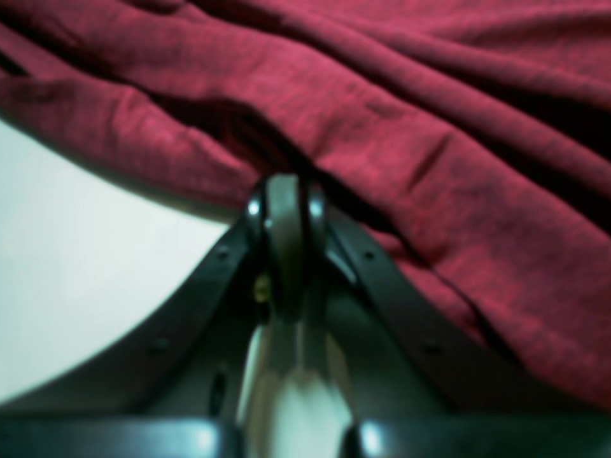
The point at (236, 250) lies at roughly 0.08 m from the camera.
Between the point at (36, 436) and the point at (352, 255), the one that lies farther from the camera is the point at (352, 255).
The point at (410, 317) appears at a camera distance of 0.06 m.
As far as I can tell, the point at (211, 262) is 0.08 m from the camera.
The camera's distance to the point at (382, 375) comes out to 0.07 m.
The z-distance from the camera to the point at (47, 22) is 0.15 m.
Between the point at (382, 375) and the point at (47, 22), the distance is 0.20 m.
